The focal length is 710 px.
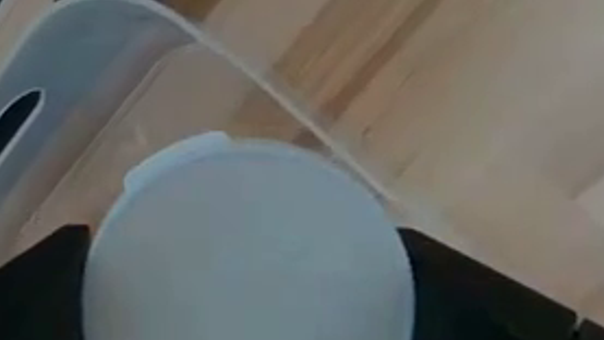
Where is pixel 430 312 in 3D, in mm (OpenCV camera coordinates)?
(15, 18, 91)

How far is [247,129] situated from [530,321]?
14.6 centimetres

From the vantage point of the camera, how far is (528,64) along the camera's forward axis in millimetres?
205

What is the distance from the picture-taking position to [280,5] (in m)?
0.209

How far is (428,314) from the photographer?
92mm

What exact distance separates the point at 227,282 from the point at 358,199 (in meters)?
0.020

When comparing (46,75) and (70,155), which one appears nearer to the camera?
(46,75)

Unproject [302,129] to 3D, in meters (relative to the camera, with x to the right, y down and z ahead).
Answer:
(-0.001, -0.012, 0.216)

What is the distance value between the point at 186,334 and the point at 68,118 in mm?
142

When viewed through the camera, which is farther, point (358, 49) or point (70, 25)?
point (358, 49)

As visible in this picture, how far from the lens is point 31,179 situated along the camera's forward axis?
0.737 ft

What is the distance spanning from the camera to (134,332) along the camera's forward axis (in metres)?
0.094

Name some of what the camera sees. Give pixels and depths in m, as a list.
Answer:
- orange medicine bottle (254, 301): 0.095 m

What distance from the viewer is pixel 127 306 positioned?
93mm

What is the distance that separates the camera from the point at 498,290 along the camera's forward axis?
0.088m

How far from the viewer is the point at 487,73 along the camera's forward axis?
20.7 centimetres

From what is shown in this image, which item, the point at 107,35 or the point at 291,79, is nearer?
the point at 107,35
